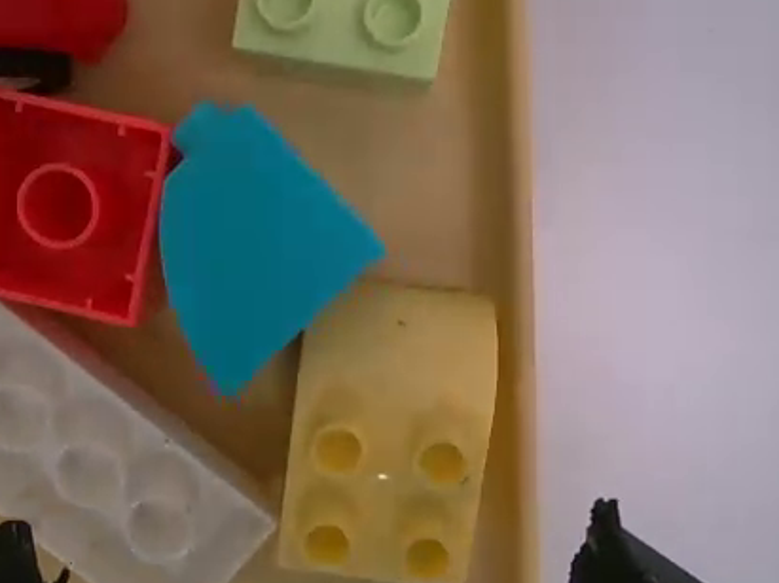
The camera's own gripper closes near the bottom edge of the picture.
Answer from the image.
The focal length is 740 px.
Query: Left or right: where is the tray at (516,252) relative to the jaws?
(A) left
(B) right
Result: B
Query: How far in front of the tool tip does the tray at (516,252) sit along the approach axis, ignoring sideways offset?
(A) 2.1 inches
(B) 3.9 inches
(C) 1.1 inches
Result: A
